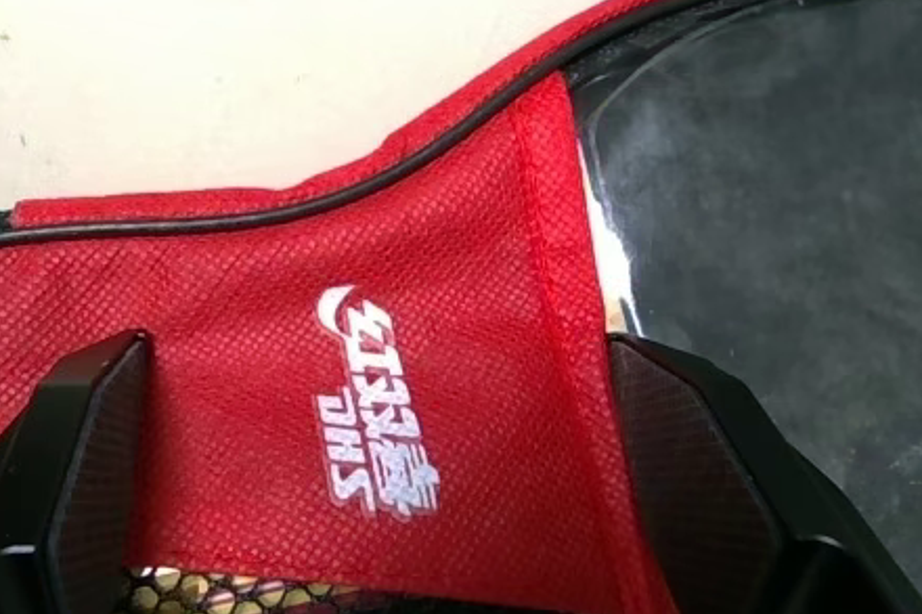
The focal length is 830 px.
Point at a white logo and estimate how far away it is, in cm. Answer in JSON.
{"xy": [380, 466], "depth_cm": 11.3}
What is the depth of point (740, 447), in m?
0.090
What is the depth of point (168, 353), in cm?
12.0
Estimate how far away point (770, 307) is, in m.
0.124
